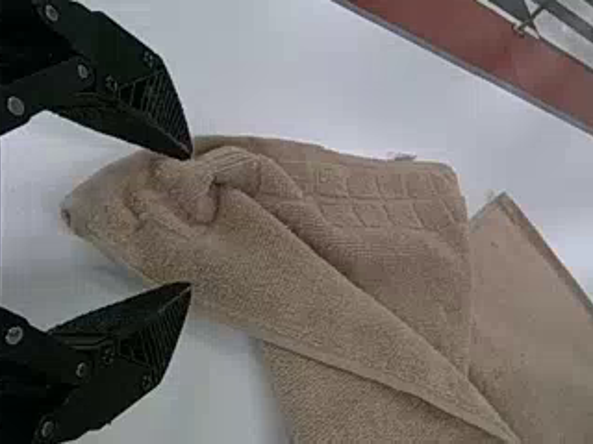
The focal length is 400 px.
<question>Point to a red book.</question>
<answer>I can't find the red book in this picture.</answer>
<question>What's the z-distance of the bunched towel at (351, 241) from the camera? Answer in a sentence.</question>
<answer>Seen from the camera, the bunched towel at (351, 241) lies at a depth of 0.271 m.</answer>
